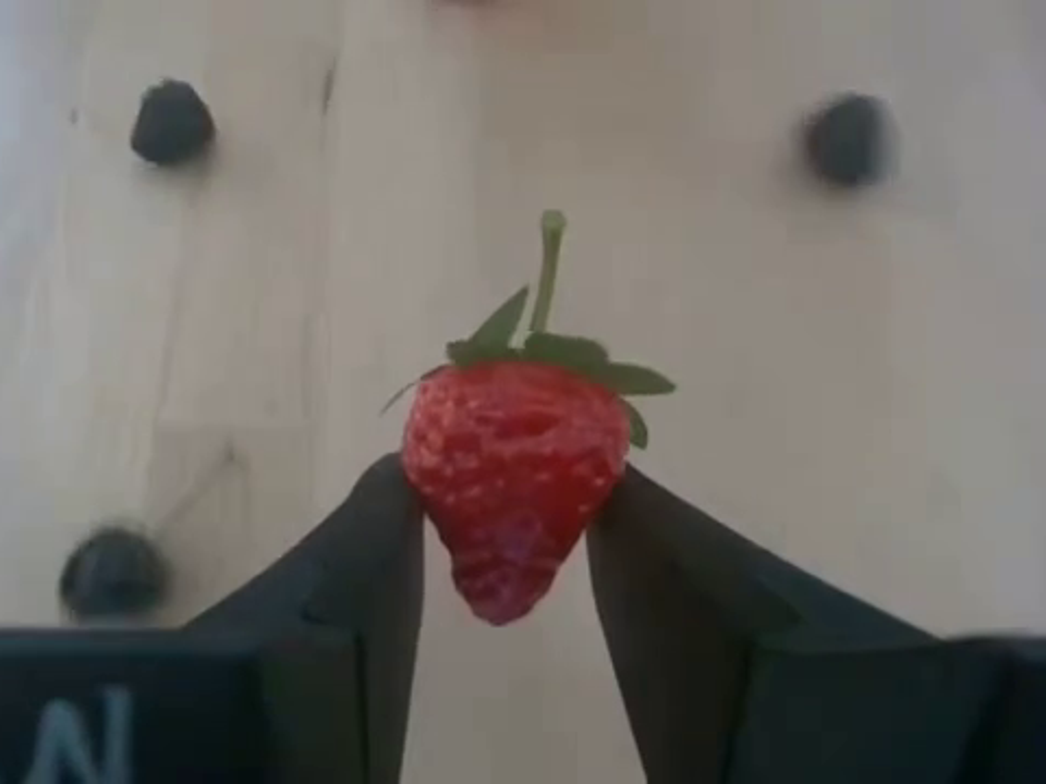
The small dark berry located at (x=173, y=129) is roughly three centimetres across.
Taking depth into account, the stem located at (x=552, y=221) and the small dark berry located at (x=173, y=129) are twelve centimetres apart.
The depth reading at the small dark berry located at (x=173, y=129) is twenty-one centimetres.
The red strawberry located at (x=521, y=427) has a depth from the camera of nine centimetres.
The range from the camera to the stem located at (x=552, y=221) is twenty-one centimetres.
